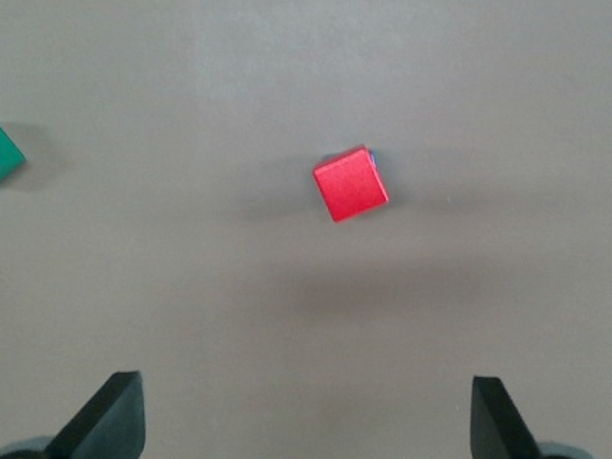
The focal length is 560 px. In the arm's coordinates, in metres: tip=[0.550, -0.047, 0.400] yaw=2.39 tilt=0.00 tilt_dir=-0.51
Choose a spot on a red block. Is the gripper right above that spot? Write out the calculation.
Red block: at (350, 186)
Where the gripper would land: (334, 210)
Offset right in the image ≈ 0.014 m
Offset up in the image ≈ 0.021 m
Image right, in the arm's axes = (cos(yaw), sin(yaw)) = (cos(2.39), sin(2.39)) = (-0.731, 0.683)
Image up, in the arm's axes = (-sin(yaw), cos(yaw)) = (-0.683, -0.731)
Move = offset right * image right + offset up * image up = 0.014 * (-0.731, 0.683) + 0.021 * (-0.683, -0.731) = (-0.025, -0.006) m
Goal = tip + move = (0.550, -0.047) + (-0.025, -0.006) = (0.525, -0.053) m
Length of the move = sqrt((-0.025)^2 + (-0.006)^2) = 0.026 m
Lined up (within 0.02 m)? 0.026 >= 0.02, so no
